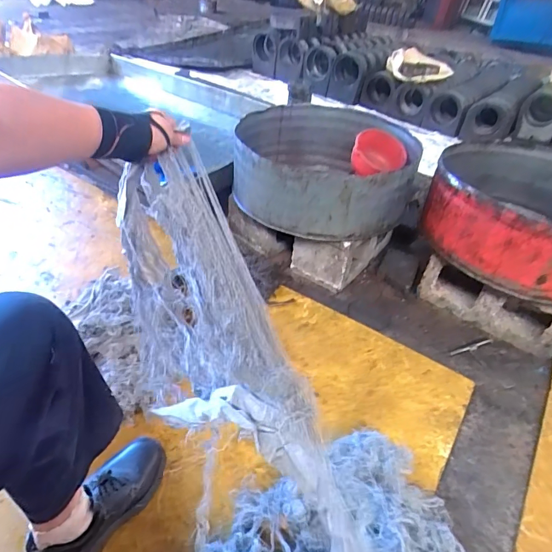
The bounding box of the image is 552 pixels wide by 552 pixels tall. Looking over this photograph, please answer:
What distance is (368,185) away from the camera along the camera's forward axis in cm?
102.0

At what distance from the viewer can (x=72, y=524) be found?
607 mm

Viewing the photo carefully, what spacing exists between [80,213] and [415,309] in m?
1.160

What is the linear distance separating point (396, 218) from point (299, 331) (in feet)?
1.417

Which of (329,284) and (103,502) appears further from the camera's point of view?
(329,284)

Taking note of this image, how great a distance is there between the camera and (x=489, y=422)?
931mm

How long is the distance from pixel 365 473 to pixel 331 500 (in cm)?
49.2

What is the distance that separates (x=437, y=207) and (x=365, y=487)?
0.710 m

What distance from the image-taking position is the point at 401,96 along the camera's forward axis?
7.828 ft

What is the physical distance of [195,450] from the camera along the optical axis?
826mm

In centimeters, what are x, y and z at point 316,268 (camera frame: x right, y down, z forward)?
(12.2, -2.4, 122.9)

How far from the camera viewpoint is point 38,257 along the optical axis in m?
1.254

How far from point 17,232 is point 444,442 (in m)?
1.392

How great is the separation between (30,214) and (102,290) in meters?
0.702

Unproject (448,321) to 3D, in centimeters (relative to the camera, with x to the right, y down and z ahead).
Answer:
(48.9, 12.8, 116.1)

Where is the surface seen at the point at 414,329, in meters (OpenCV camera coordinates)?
(0.380, 0.148, 1.130)

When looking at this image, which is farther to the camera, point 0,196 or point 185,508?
point 0,196

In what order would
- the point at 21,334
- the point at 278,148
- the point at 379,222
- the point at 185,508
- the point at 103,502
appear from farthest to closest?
the point at 278,148, the point at 379,222, the point at 185,508, the point at 103,502, the point at 21,334

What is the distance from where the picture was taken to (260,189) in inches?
42.33

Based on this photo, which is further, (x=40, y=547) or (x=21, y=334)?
(x=40, y=547)

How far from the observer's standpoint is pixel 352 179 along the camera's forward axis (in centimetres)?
100.7

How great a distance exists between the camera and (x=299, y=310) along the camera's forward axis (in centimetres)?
114.7

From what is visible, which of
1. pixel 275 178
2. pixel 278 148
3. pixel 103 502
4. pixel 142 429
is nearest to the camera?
pixel 103 502
